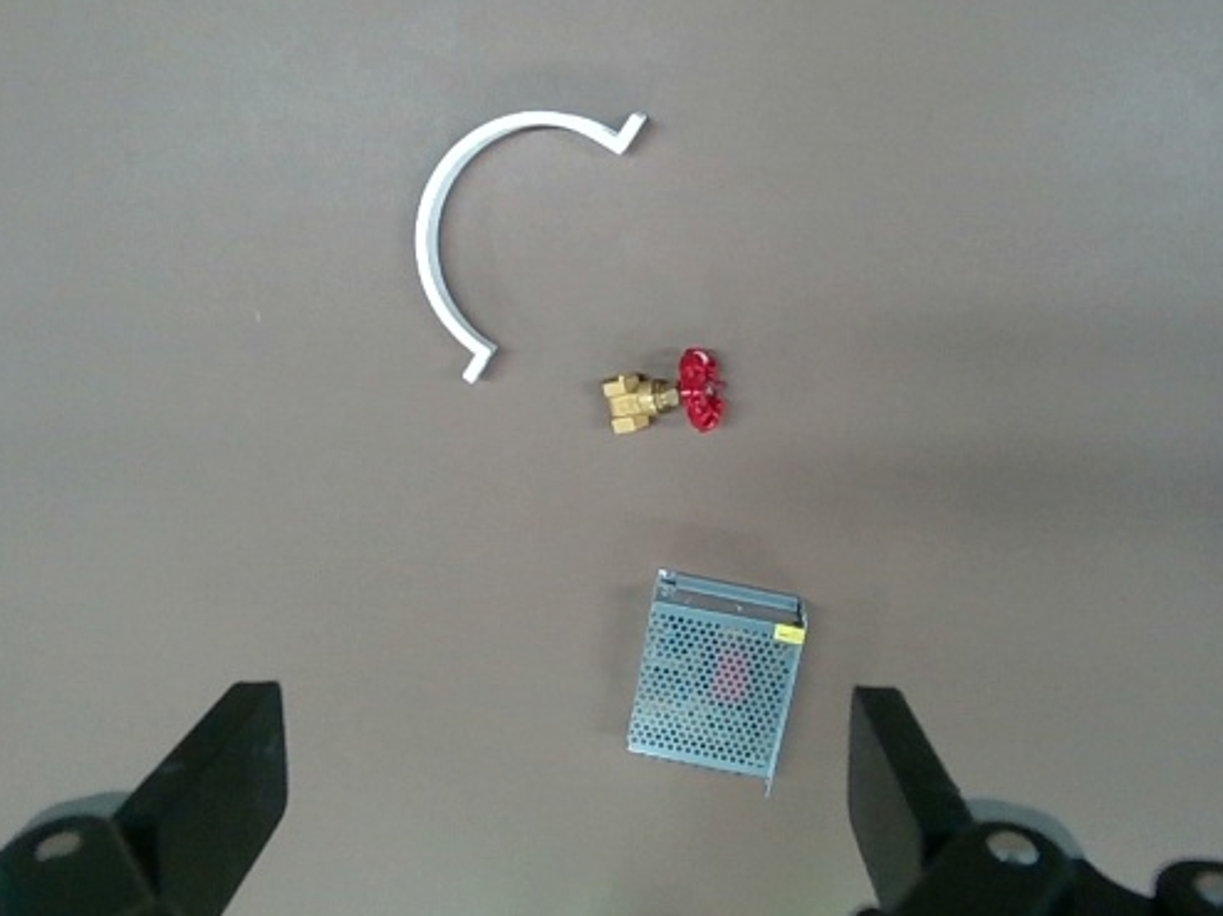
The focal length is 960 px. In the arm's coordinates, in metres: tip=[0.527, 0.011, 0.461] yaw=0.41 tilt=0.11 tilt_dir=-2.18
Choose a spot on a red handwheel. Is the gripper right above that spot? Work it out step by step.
Red handwheel: at (699, 367)
Spot straight below the gripper: (673, 377)
Error right in the picture ≈ 0.015 m
Error up in the picture ≈ 0.007 m
Picture right, in the arm's axes = (cos(yaw), sin(yaw)) = (cos(0.41), sin(0.41)) = (0.917, 0.399)
Picture up, in the arm's axes = (-sin(yaw), cos(yaw)) = (-0.399, 0.917)
Move = error right × picture right + error up × picture up = 0.015 × (0.917, 0.399) + 0.007 × (-0.399, 0.917) = (0.011, 0.012) m
Target = tip + move = (0.527, 0.011) + (0.011, 0.012) = (0.538, 0.023) m
Distance to move = √(0.011² + 0.012²) = 0.016 m
Lined up (within 0.02 m)? 0.016 < 0.02, so yes
